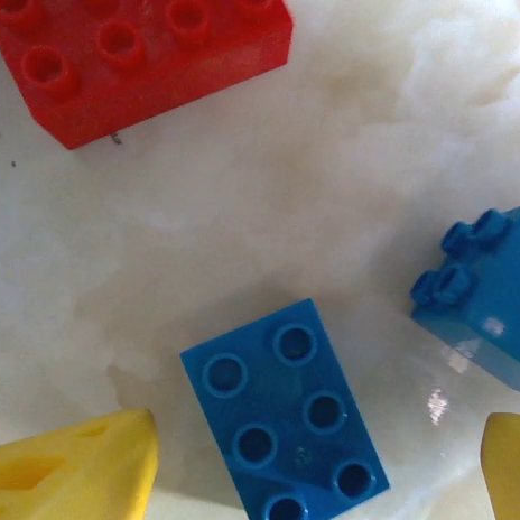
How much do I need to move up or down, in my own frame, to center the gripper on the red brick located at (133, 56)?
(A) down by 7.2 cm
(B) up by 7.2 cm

(B) up by 7.2 cm

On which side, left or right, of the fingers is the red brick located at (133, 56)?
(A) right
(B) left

(B) left

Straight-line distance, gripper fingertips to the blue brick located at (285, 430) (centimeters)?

0.8 cm

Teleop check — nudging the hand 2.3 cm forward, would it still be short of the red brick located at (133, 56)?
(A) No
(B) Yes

(B) Yes

